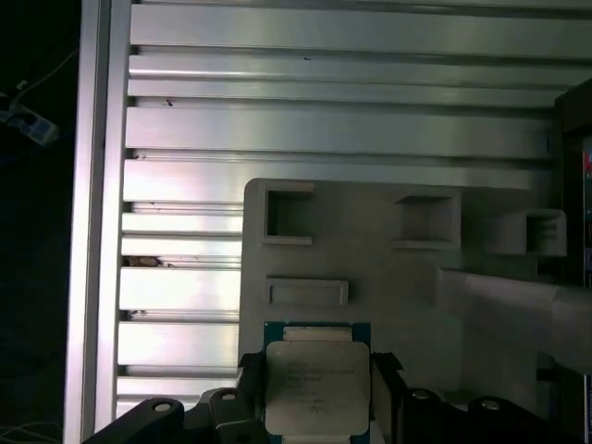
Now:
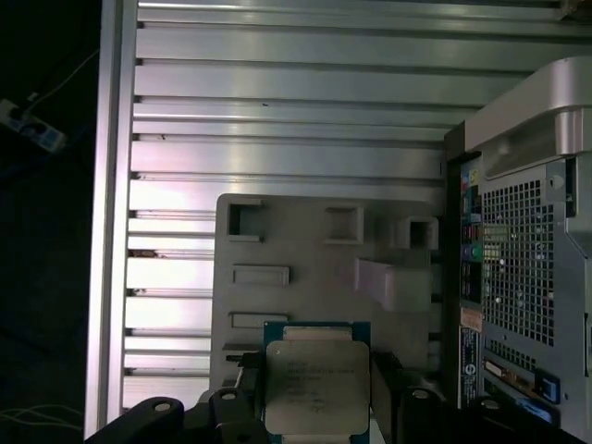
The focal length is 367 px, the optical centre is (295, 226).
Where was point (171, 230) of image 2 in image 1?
[181, 229]
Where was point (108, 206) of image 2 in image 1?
[94, 195]
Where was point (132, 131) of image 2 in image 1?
[127, 94]
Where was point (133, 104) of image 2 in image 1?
[129, 57]
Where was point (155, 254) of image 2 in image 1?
[159, 262]
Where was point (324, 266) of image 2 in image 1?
[393, 279]
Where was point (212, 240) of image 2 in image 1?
[238, 244]
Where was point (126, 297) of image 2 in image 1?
[119, 321]
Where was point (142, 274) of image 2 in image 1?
[141, 289]
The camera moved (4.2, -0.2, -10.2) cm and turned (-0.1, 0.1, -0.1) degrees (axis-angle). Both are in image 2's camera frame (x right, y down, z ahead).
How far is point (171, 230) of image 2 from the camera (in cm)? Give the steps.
In image 1: (181, 229)
Lens distortion: small
Corrected for the turn = (181, 229) rotated by (0.1, -0.1, 0.1) degrees = (180, 228)
Shift in x = 180 - 171 = 9 px, too small to triangulate
Depth by eye ~ 37.1 cm
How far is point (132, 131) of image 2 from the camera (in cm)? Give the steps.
In image 1: (127, 94)
Lens distortion: small
Corrected for the turn = (127, 94) rotated by (0.1, -0.1, 0.1) degrees = (126, 93)
Shift in y = 93 - 131 = -38 px
Pixels from centre = 93 - 226 = -133 px
Depth = (focal length * move down - pixels from centre * move ahead) / shift = (367 * (-0.2) - (-133) * (-10.2)) / (-38) = (-73.4 - 1356.6) / (-38) = -1430 / (-38) = 37.6 cm
